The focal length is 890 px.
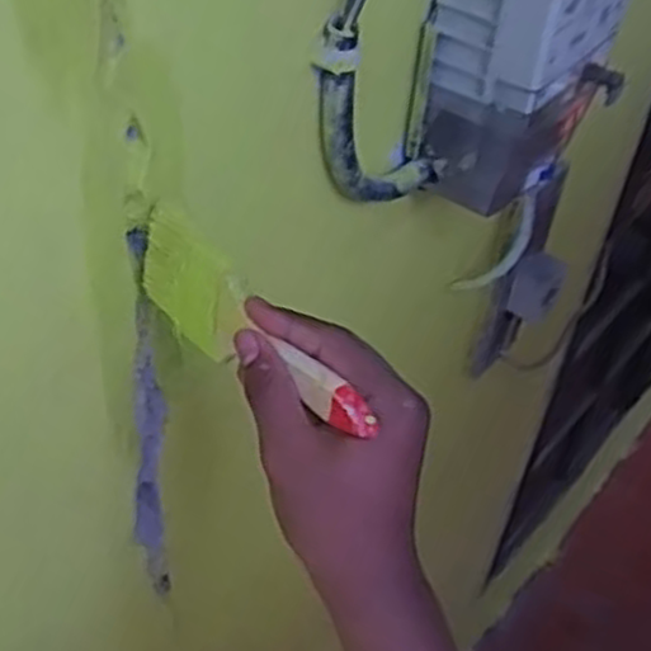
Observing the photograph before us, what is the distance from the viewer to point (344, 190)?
63.7cm

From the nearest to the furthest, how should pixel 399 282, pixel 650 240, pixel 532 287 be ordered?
pixel 399 282 < pixel 532 287 < pixel 650 240

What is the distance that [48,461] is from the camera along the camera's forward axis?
0.537m

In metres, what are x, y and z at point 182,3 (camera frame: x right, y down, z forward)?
(-0.072, -0.161, 0.439)

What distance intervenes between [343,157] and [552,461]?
1762 mm

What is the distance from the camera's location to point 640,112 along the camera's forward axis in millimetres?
1258

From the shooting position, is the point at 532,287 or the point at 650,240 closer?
the point at 532,287

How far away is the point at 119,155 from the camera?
0.449 m

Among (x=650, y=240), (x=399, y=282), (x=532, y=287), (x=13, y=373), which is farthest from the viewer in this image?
(x=650, y=240)

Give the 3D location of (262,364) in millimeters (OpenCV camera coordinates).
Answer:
(-30, 18, 416)

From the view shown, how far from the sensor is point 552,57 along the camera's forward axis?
2.024 ft

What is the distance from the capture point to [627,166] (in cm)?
132.3

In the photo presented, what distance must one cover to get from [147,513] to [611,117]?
2.943 ft

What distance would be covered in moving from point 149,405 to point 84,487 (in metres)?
0.070

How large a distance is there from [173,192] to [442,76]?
0.818 feet

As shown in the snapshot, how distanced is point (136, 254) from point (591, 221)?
39.47 inches

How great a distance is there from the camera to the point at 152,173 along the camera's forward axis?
0.477m

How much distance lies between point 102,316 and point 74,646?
33.5 centimetres

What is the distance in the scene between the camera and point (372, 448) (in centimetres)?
40.0

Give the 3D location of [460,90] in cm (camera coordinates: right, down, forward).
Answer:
(9.4, -16.7, 64.6)

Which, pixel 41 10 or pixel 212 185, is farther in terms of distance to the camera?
pixel 212 185

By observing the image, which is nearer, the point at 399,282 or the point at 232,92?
the point at 232,92

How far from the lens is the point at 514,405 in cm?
156.5
